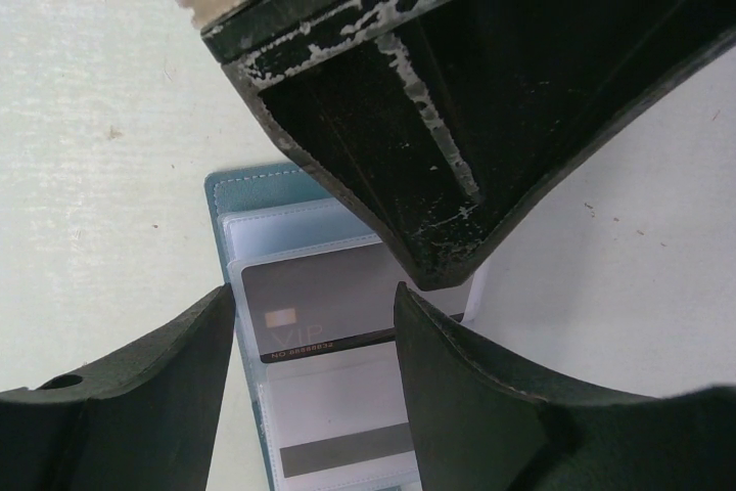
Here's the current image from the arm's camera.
Q: How far must the end effector move forward until its tips are level with the grey credit card at (321, 296) (metres)? Answer in JSON.
A: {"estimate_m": 0.011}
Q: I need to line up with the grey credit card at (321, 296). How far sideways (metres)? Answer in JSON. Count right as positive.
A: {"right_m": 0.003}
